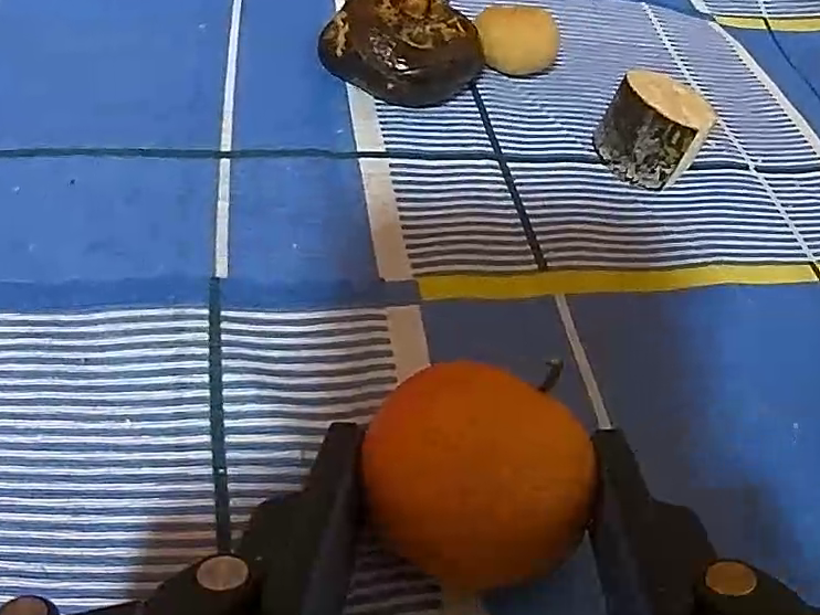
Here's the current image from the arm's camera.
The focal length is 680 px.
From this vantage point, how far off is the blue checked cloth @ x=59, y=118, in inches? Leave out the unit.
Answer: 6.4
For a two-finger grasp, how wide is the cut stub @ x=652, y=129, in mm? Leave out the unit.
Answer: 30
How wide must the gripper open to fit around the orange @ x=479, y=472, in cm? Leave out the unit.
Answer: 3.6
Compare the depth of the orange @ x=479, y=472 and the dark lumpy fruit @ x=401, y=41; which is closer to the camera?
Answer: orange
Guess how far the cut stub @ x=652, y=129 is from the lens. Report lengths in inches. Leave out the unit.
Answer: 7.4
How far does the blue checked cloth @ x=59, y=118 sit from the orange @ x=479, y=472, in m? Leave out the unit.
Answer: 0.153
